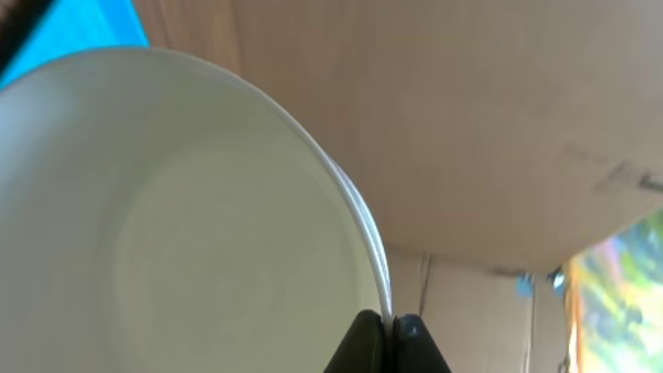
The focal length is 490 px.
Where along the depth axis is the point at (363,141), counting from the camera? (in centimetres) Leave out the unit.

88.9

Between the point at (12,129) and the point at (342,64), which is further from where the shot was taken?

point at (342,64)

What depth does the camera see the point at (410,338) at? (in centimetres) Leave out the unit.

7.9

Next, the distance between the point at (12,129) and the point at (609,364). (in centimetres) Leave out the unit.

162.9

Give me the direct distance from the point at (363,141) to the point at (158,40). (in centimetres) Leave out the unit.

49.2

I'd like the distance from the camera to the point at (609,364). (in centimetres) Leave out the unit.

138.2

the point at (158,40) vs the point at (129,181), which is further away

point at (158,40)

